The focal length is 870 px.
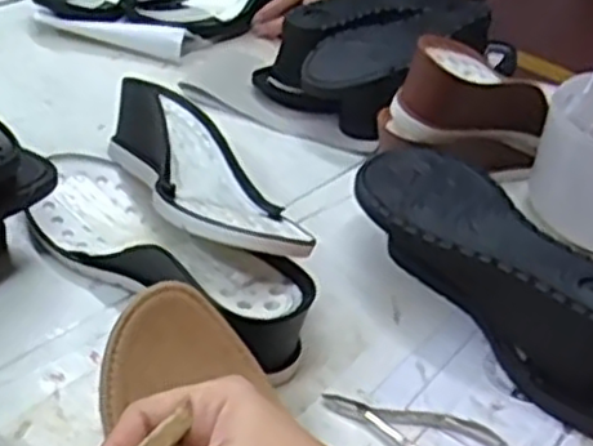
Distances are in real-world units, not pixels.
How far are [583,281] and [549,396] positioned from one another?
0.068m

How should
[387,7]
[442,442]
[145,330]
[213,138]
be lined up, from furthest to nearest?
[387,7], [213,138], [442,442], [145,330]

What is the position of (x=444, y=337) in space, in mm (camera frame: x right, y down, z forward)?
(93, 71, 546)

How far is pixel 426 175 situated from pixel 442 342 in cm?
10.9

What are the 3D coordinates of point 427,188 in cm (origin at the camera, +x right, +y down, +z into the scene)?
(8.4, -2.2, 55.7)

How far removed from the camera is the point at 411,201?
21.39 inches

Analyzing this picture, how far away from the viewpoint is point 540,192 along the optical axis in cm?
62.9

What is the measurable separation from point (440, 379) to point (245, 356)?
0.428 ft

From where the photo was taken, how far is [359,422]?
18.83 inches

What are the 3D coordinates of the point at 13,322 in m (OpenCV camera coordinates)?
(-0.172, 0.061, 0.528)

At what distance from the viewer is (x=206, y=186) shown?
1.862ft

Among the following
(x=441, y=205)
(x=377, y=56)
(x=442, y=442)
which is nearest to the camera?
(x=442, y=442)

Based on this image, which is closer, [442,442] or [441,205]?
[442,442]

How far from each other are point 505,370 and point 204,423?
0.230 meters

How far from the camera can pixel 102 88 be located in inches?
29.46

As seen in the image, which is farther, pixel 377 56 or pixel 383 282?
pixel 377 56

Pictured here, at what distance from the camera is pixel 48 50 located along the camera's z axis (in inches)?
31.15

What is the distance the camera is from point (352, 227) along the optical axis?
0.621m

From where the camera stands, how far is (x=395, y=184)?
0.560 meters

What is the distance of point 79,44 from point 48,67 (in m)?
0.055

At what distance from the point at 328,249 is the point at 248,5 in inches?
15.19

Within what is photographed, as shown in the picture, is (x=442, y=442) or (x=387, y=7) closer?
(x=442, y=442)

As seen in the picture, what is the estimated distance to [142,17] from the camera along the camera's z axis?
33.09 inches
